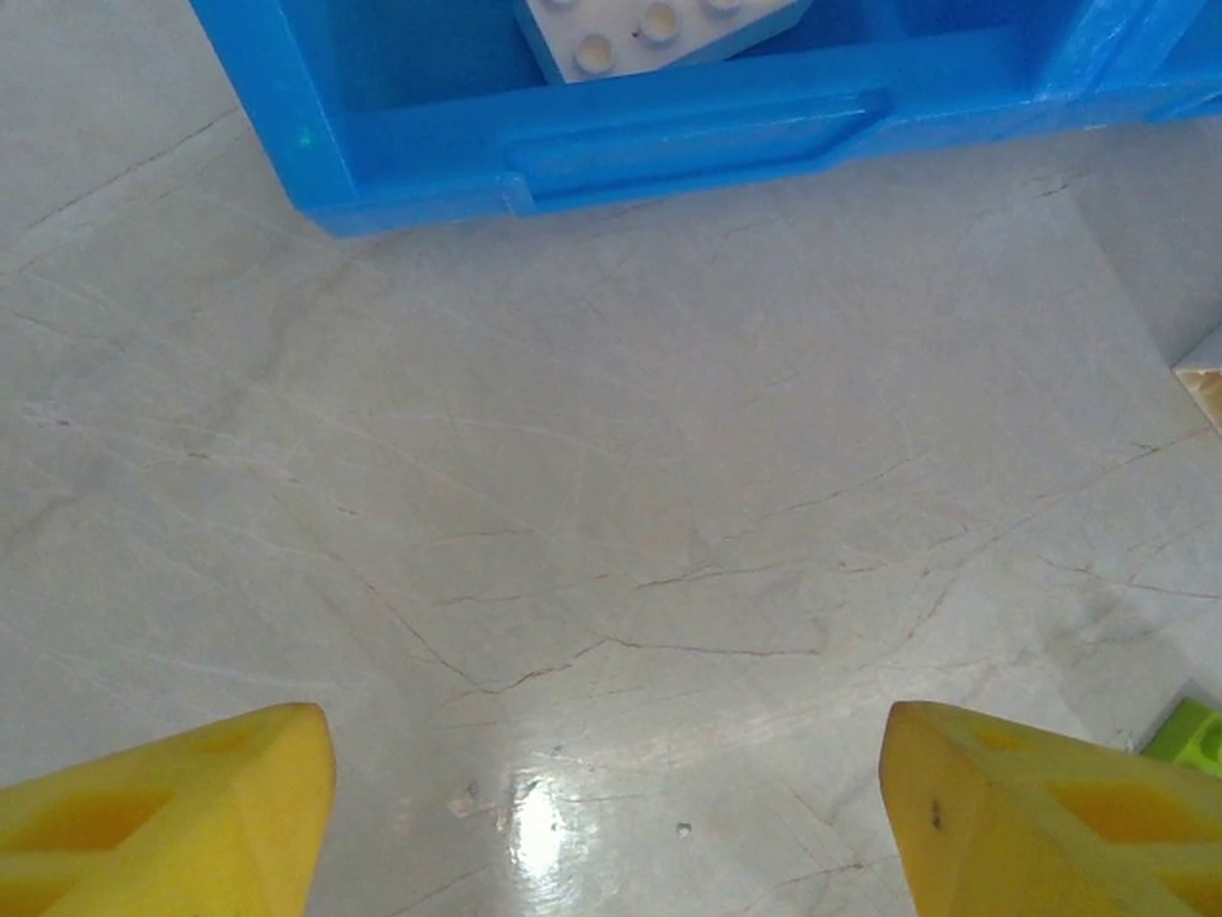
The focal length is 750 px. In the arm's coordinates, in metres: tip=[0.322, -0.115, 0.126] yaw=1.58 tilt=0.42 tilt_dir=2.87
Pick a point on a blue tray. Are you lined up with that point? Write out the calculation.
Blue tray: at (401, 113)
Where the gripper would land: (553, 571)
Gap right in the image ≈ -0.029 m
Gap up in the image ≈ 0.094 m
Image right, in the arm's axes = (cos(yaw), sin(yaw)) = (cos(1.58), sin(1.58)) = (-0.009, 1.000)
Image up, in the arm's axes = (-sin(yaw), cos(yaw)) = (-1.000, -0.009)
Move = gap right * image right + gap up * image up = -0.029 * (-0.009, 1.000) + 0.094 * (-1.000, -0.009) = (-0.094, -0.030) m
Target = tip + move = (0.322, -0.115) + (-0.094, -0.030) = (0.228, -0.145) m
Length of the move = sqrt((-0.094)^2 + (-0.030)^2) = 0.099 m
Lined up (within 0.02 m)? 0.099 >= 0.02, so no
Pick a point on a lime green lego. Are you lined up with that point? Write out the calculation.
Lime green lego: at (1186, 740)
Where the gripper would land: (553, 571)
Gap right in the image ≈ 0.184 m
Gap up in the image ≈ -0.056 m
Image right, in the arm's axes = (cos(yaw), sin(yaw)) = (cos(1.58), sin(1.58)) = (-0.009, 1.000)
Image up, in the arm's axes = (-sin(yaw), cos(yaw)) = (-1.000, -0.009)
Move = gap right * image right + gap up * image up = 0.184 * (-0.009, 1.000) + (-0.056) * (-1.000, -0.009) = (0.054, 0.185) m
Target = tip + move = (0.322, -0.115) + (0.054, 0.185) = (0.376, 0.070) m
Length of the move = sqrt(0.054^2 + 0.185^2) = 0.193 m
Lined up (within 0.02 m)? 0.193 >= 0.02, so no
